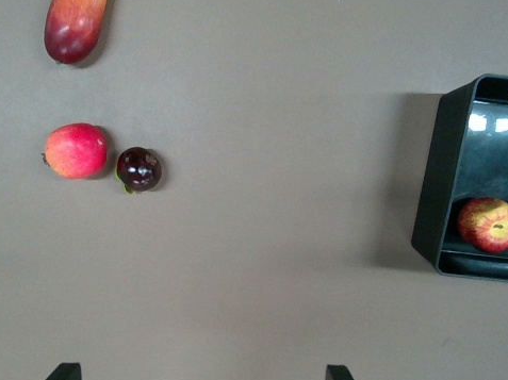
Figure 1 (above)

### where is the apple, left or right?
Right

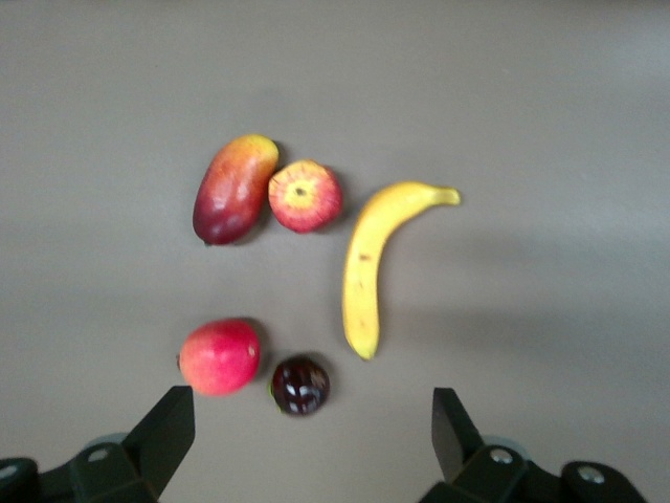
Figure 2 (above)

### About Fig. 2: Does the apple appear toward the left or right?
Left

